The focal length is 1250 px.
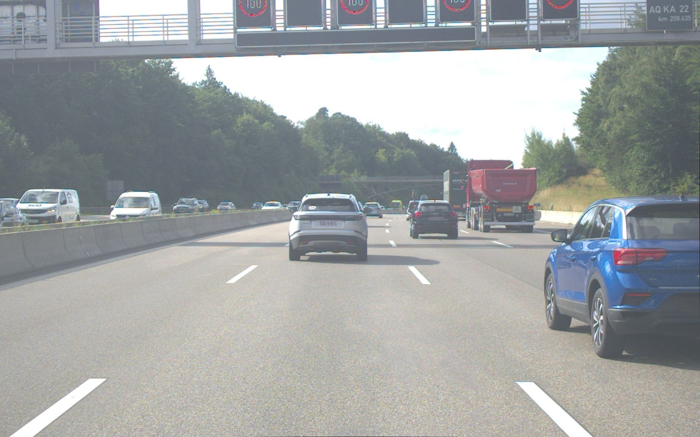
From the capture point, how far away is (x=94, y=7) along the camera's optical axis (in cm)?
4917

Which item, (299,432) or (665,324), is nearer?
(299,432)

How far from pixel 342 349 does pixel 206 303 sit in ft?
18.7

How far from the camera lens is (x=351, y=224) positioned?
28392 mm

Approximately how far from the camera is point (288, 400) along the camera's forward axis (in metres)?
9.46

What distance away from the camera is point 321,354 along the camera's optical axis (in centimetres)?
1224

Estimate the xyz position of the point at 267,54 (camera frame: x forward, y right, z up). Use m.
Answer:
(48.60, -3.11, 6.17)

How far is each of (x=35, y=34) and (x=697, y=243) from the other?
4115 centimetres

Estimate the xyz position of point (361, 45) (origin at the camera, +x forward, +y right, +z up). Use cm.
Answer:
(4645, 49, 624)

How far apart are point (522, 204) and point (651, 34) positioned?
43.5ft

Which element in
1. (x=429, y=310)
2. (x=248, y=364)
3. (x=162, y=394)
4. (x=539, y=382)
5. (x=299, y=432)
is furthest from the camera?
(x=429, y=310)

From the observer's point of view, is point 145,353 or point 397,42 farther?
point 397,42

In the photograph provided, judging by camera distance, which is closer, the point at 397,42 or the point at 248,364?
the point at 248,364

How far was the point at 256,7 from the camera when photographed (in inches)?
1847

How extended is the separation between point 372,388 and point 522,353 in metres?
2.79

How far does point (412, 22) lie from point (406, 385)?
37.4 meters

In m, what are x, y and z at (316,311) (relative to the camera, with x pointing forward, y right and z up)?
(16.92, -0.43, -1.31)

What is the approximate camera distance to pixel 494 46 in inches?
1900

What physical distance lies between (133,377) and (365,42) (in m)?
36.8

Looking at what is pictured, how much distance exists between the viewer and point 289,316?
16.1 meters

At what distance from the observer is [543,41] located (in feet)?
154

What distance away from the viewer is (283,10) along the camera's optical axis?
46.8 m

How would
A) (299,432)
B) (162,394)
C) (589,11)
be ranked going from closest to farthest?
(299,432) → (162,394) → (589,11)
